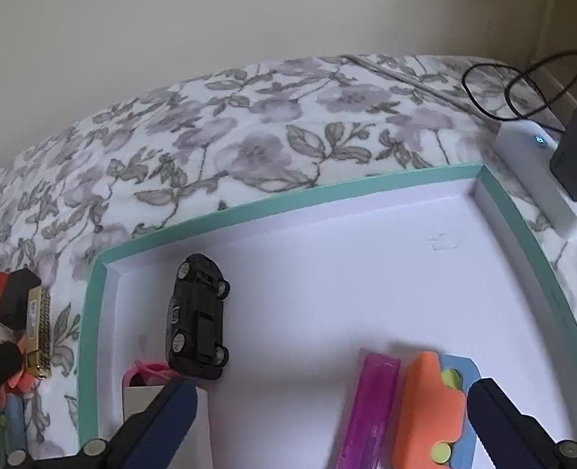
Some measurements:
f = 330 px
Input: Depth reading at pixel [332, 418] (cm)? Number only.
Output: 14.8
Input: Depth to pixel [479, 44], please. [cm] Number only.
Output: 37.8
Input: Need depth of pixel [96, 192] from the camera. [cm] Number only.
Output: 30.9
Input: How far does the camera sit from pixel [132, 230] (cm)? Number only.
Output: 26.2
Input: Is pixel [487, 334] set back farther from the camera than pixel [308, 127]?
Output: no
